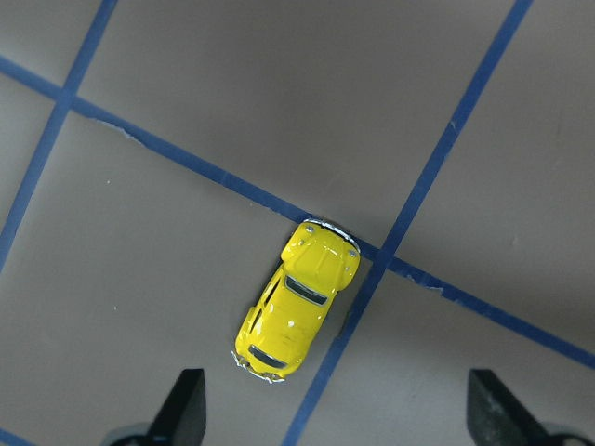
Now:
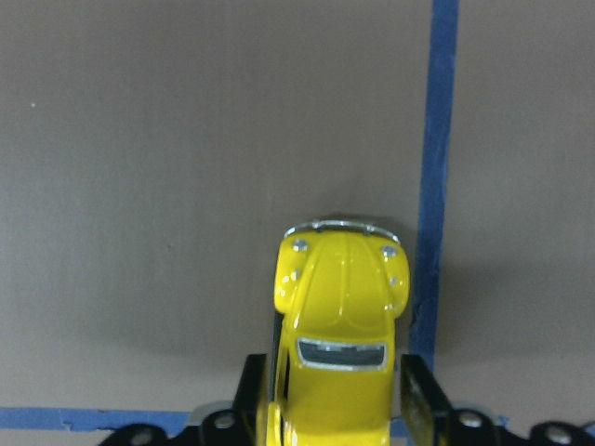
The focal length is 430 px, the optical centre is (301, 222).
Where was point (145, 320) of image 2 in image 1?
out of view
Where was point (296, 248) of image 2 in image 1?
moved
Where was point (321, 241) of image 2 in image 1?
moved
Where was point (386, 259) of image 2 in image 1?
moved
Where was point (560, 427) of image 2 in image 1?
on the gripper
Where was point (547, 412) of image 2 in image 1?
out of view
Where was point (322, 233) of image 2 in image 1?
moved
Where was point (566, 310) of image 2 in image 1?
out of view
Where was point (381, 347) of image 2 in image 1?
moved
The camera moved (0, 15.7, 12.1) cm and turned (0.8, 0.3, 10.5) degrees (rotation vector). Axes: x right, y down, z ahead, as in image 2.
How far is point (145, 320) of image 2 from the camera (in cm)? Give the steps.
Match in image 1: out of view, so can't triangulate
Estimated depth ~ 16.9 cm
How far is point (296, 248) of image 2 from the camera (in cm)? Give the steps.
Match in image 1: it moved, so can't triangulate
Estimated depth ~ 14.4 cm
